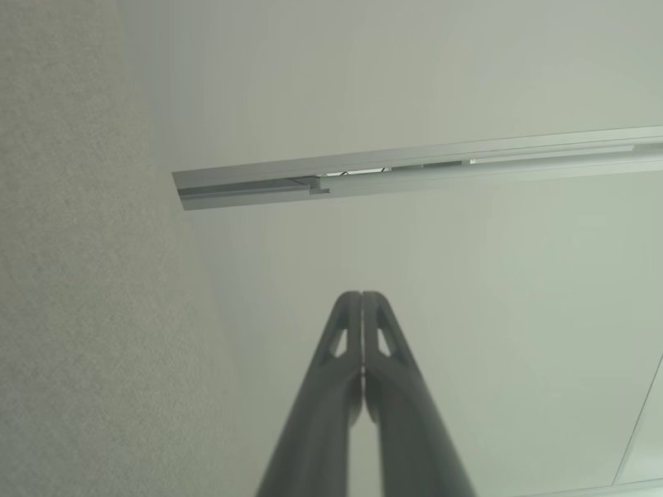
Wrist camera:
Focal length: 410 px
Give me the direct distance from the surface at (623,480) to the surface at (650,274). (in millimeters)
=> 680 millimeters
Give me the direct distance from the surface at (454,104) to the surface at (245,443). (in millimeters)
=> 568 millimeters
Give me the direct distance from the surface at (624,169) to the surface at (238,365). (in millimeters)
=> 825 millimeters
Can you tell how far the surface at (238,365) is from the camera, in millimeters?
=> 861 millimeters
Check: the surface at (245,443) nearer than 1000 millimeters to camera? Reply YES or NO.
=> YES
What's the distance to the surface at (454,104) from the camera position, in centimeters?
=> 63.2 centimeters
